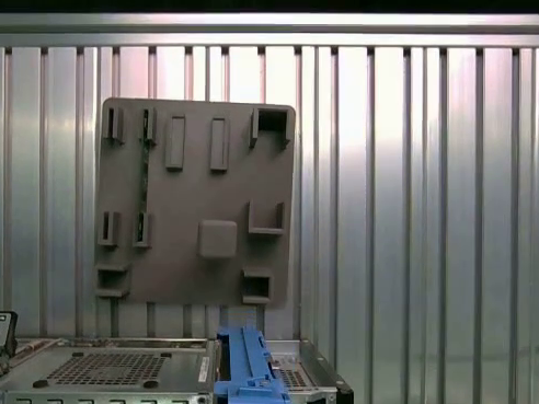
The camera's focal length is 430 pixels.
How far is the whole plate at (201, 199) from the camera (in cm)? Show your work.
Real size ≈ 21.7 cm
Edges: (189, 304), (198, 101)
Apparent size = √((198 - 189)² + (304 - 101)²) = 203 px
Depth = focal length × real size / apparent size = 430 × 21.7 / 203 = 46.0 cm
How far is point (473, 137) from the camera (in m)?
0.470
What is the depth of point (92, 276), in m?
0.474
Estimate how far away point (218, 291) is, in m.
0.466
